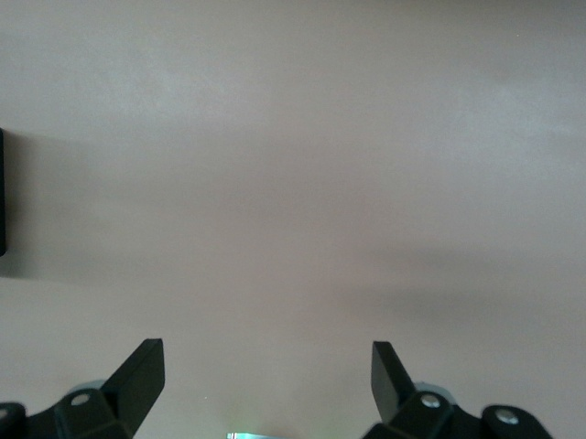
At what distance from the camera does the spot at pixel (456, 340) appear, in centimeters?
62.6

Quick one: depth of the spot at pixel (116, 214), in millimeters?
599

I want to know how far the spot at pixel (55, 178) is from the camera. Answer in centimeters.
58.9

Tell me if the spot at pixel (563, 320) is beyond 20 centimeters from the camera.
Yes.

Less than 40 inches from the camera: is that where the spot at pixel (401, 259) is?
Yes.

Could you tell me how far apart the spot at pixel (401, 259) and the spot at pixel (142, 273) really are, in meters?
0.449

